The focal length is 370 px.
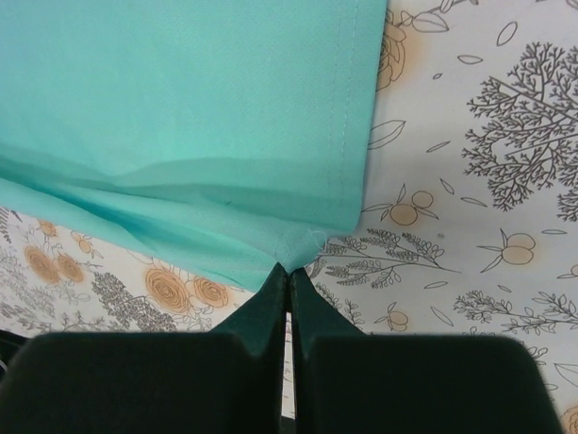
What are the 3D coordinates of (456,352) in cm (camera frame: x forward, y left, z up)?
(3.2, -1.5, -1.2)

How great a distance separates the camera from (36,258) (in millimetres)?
325

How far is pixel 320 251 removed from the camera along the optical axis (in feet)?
0.615

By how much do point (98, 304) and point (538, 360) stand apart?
0.317m

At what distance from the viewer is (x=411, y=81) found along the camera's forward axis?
0.136 m

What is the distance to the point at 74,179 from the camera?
0.766ft

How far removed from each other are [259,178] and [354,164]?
47 mm

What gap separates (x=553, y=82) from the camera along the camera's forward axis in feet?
0.387

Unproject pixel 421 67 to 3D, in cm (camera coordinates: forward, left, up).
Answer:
(13.2, -4.7, 5.4)

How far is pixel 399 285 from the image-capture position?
0.590 ft

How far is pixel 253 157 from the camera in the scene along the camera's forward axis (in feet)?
0.576

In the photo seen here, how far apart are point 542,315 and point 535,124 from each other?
8.4 cm

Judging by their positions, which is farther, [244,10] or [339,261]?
[339,261]

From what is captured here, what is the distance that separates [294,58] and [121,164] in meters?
0.122

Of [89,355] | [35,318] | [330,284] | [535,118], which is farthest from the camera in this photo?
[35,318]

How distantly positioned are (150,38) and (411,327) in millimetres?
189

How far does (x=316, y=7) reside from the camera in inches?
5.36

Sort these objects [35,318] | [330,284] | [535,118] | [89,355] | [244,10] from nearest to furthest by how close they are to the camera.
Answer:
[89,355], [535,118], [244,10], [330,284], [35,318]

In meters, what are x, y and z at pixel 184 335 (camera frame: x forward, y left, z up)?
(0.034, 0.010, -0.011)

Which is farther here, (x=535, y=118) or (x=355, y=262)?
(x=355, y=262)

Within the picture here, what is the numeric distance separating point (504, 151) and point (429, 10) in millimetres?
56

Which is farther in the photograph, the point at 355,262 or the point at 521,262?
the point at 355,262

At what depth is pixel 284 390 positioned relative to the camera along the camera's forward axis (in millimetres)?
83
